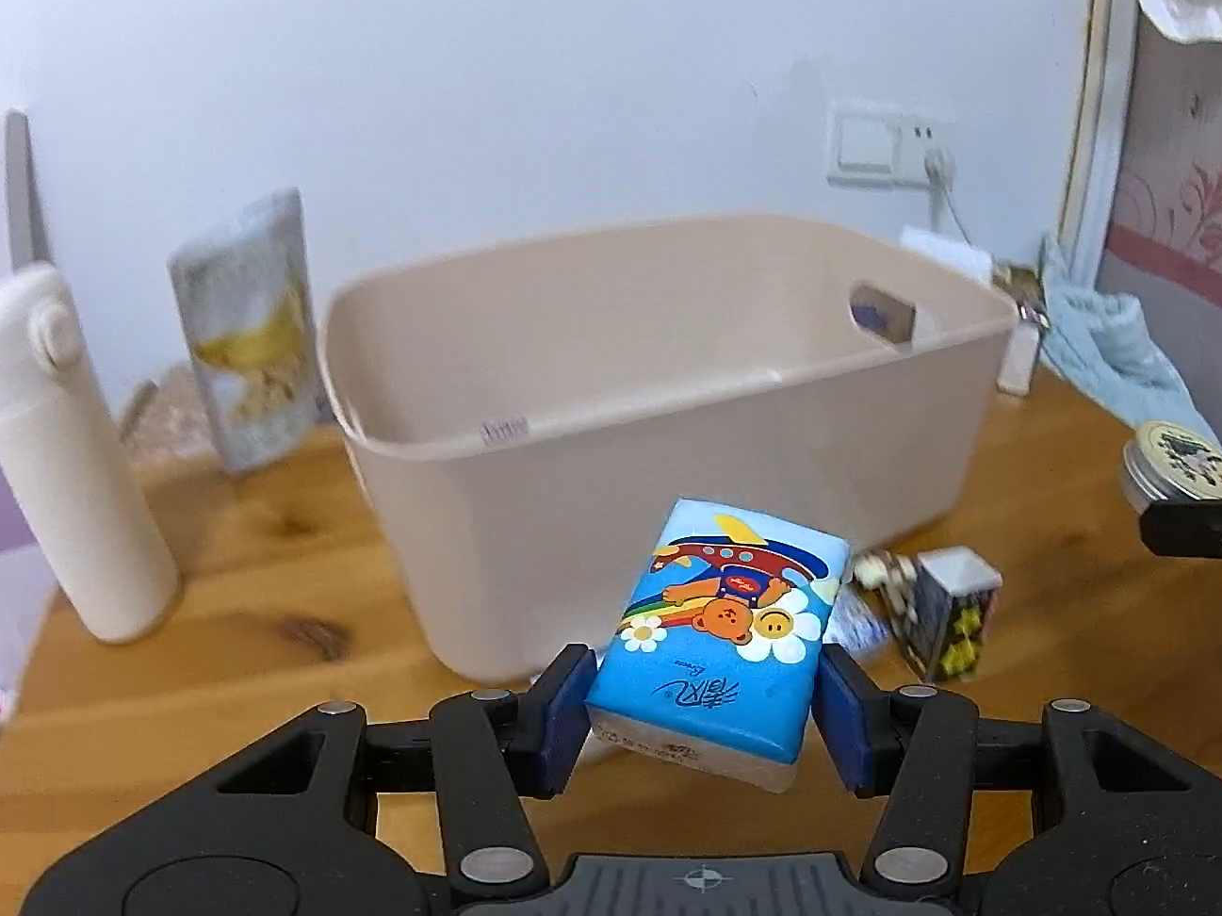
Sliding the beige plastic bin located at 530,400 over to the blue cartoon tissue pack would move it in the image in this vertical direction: down.
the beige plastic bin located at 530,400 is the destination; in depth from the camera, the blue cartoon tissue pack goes farther
